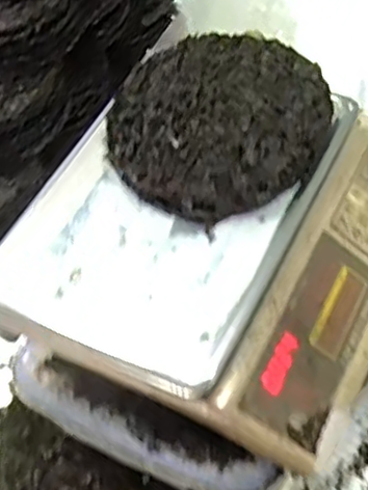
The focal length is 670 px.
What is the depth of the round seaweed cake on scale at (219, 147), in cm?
60.8
